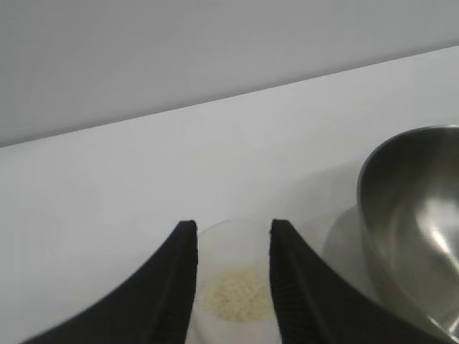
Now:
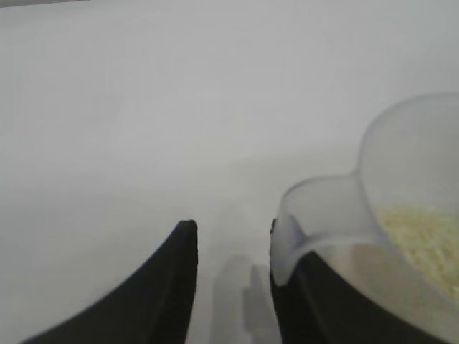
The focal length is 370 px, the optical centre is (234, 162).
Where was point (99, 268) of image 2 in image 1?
out of view
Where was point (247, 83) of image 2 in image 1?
[147, 194]
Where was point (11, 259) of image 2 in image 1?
out of view
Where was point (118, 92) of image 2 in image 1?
[54, 217]
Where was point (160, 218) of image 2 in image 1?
hidden
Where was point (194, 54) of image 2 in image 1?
[107, 176]
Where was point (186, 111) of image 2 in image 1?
[106, 224]
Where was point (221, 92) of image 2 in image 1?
[129, 204]
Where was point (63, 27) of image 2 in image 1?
[1, 168]
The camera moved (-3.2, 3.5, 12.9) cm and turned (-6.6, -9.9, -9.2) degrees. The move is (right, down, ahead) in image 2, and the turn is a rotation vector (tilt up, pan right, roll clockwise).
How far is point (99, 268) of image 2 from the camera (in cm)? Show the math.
Match in image 1: out of view, so can't triangulate
Estimated depth ~ 16.7 cm
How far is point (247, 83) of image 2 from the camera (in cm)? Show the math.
Match in image 1: (147, 194)
Lens distortion: small
Corrected for the turn = (147, 194) rotated by (6.6, 9.9, 9.2) degrees = (212, 142)
Shift in y = 142 - 83 = 59 px
Pixels from centre = 142 - 162 = -20 px
Depth = (focal length * move down - pixels from centre * move ahead) / shift = (370 * 3.5 - (-20) * 12.9) / 59 = (1295 - (-258)) / 59 = 1553 / 59 = 26.3 cm
